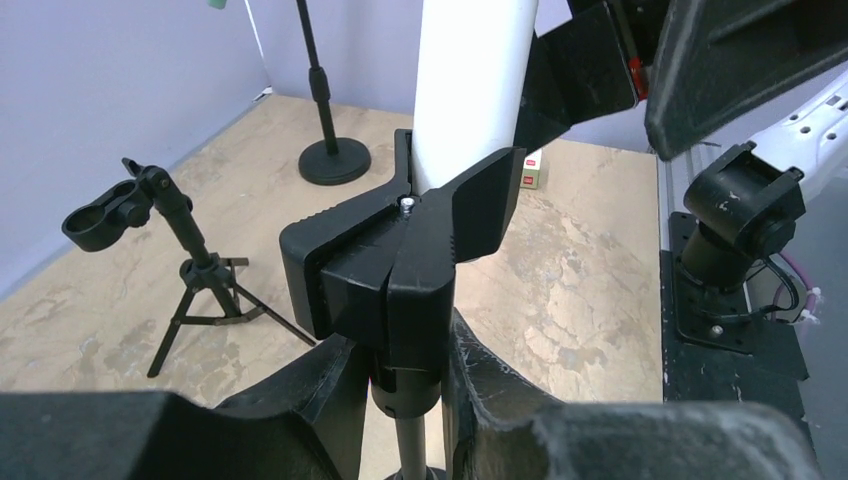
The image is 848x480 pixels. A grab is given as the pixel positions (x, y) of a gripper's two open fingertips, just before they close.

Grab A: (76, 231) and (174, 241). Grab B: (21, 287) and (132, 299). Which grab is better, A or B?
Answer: A

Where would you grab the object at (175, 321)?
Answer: [[69, 250], [193, 199]]

